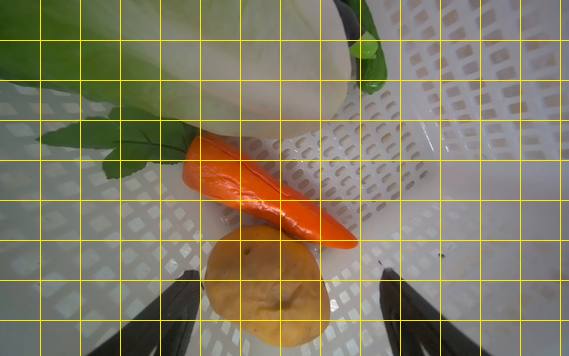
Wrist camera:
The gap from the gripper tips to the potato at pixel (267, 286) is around 0.028 m.
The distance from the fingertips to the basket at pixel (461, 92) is 0.163 m.
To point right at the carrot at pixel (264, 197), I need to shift 0.014 m to the left and 0.011 m up.
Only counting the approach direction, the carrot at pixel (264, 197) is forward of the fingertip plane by 0.052 m.
